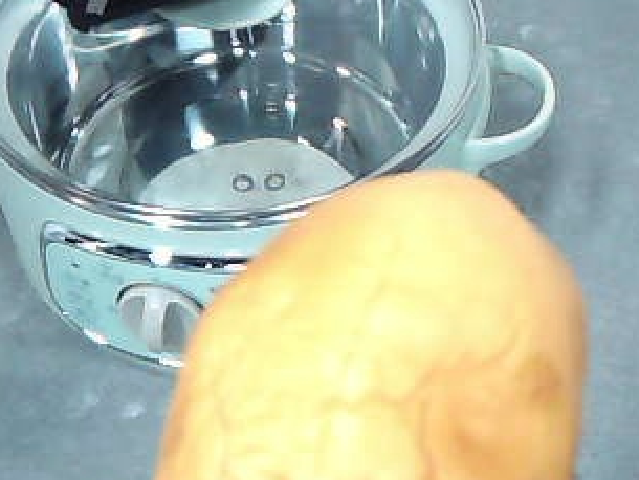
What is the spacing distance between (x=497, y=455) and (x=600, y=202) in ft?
1.64

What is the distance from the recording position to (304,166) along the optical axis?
0.57 meters

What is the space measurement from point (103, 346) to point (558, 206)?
27.8 centimetres

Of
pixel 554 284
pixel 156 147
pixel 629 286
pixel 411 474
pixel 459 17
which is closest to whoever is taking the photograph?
pixel 411 474

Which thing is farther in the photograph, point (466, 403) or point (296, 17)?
point (296, 17)

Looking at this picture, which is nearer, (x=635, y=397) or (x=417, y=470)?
(x=417, y=470)

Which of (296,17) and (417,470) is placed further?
(296,17)

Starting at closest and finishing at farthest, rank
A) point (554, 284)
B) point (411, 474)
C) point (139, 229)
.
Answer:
point (411, 474) < point (554, 284) < point (139, 229)

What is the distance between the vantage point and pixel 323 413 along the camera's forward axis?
91 millimetres

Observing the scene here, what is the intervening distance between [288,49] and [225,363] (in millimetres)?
458

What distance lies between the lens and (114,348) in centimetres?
44.8

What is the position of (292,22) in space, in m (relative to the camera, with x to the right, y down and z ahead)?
(-0.014, -0.118, 0.531)

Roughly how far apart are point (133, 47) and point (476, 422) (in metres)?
0.47

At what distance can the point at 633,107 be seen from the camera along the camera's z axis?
24.32 inches

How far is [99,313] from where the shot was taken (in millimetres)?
427

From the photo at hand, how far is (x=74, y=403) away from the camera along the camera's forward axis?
48.1 centimetres

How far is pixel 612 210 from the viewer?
561 millimetres

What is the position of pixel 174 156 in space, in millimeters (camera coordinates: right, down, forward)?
(-85, -49, 569)

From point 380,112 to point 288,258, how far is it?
443mm

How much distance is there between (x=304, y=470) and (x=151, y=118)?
48.5cm

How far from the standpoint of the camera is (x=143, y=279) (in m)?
0.40

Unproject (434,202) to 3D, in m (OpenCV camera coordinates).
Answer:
(0.013, -0.004, 0.110)

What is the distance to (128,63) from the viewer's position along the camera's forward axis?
534 millimetres
